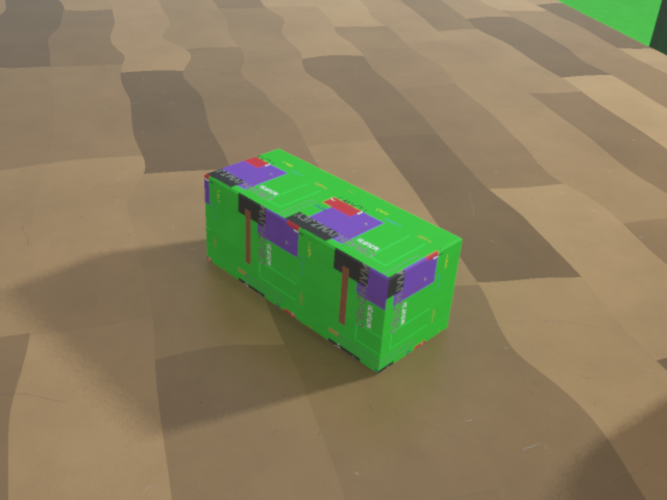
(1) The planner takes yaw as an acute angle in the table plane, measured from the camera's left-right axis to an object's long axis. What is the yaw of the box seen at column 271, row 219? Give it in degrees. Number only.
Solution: 45
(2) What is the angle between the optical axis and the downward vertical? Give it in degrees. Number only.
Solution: 58
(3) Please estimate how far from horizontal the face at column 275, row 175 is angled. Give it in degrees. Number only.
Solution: 0
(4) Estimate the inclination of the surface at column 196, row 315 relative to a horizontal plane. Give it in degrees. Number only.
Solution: 0
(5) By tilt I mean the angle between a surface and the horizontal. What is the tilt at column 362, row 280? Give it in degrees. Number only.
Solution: 90
